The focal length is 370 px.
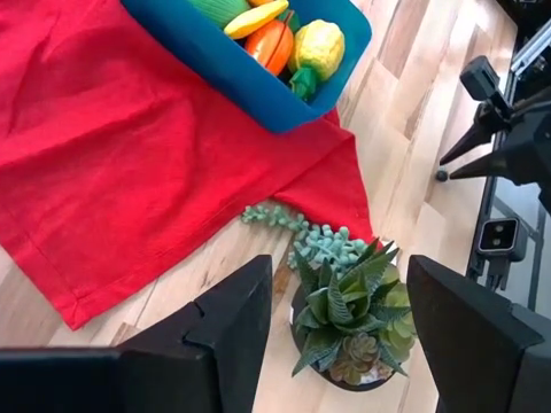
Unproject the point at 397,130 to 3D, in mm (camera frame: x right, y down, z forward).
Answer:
(144, -90, 425)

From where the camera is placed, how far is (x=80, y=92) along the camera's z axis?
0.28 m

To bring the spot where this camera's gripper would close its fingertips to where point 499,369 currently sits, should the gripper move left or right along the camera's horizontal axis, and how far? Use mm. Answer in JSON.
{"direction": "right", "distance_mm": 17}

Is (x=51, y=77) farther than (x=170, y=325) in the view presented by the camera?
Yes

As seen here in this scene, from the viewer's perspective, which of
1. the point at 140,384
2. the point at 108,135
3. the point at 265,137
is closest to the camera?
the point at 140,384

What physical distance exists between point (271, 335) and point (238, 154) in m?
0.15

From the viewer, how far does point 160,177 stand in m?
0.29

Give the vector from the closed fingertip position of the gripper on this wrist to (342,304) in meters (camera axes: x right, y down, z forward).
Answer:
(0.019, 0.039, 0.113)

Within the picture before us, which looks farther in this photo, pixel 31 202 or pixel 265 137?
pixel 265 137

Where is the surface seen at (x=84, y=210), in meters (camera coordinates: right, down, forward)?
(-0.128, 0.003, 0.264)

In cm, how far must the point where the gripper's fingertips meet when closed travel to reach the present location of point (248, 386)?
4.3

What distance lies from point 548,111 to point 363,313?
0.864 feet

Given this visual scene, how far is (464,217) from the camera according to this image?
450mm

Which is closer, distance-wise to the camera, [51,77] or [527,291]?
[51,77]

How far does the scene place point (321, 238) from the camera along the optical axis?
32.5 centimetres

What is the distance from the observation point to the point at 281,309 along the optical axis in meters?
0.32

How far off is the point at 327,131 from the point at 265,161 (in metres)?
0.07

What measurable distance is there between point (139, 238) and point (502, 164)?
0.34 m

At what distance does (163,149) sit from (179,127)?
0.073 feet

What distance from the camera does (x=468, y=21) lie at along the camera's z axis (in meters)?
0.55

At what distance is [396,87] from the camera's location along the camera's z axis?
0.44 metres

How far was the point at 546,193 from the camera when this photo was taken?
1.050ft

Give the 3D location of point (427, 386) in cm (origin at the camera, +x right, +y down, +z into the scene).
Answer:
(16.0, 18.9, 37.3)

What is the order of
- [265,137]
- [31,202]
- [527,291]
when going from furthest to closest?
[527,291] → [265,137] → [31,202]

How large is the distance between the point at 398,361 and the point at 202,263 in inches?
6.63

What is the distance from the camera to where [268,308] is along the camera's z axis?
9.5cm

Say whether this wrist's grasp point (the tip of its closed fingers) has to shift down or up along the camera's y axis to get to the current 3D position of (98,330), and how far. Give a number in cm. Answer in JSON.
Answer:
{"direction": "down", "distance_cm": 6.2}
